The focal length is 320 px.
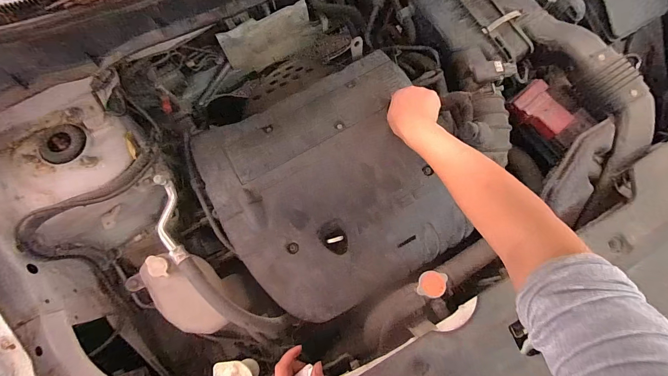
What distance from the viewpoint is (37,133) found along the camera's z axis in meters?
0.539

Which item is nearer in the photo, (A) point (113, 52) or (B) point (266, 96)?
(A) point (113, 52)

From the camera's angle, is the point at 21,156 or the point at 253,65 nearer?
the point at 21,156

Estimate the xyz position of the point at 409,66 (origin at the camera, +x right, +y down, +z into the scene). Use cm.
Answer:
(17.1, -27.6, 72.7)

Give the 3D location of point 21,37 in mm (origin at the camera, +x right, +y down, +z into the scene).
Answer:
(-431, -209, 441)

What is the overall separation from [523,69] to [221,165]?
2.085 ft

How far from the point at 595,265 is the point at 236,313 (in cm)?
46.9

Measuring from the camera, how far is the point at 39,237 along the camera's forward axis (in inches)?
20.92

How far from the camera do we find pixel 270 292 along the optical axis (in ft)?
1.790

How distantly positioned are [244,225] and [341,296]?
0.714 feet

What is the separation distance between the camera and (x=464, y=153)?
17.30 inches

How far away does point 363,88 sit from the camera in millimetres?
651

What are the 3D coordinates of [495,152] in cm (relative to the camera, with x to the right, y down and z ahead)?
(30.2, -6.6, 59.6)

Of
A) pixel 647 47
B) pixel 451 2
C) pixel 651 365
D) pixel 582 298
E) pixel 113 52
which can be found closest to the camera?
pixel 651 365

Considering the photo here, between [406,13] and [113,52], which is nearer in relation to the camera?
[113,52]

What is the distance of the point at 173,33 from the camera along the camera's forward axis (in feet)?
1.580

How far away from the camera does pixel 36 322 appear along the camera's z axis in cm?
49.4

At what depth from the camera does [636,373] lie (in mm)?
227

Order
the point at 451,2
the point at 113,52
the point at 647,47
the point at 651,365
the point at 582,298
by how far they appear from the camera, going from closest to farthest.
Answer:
the point at 651,365, the point at 582,298, the point at 113,52, the point at 451,2, the point at 647,47

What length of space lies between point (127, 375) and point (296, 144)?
1.733ft

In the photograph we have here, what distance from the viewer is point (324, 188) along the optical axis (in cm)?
58.8

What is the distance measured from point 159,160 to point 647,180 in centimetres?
86.0

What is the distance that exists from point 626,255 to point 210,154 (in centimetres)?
74.9
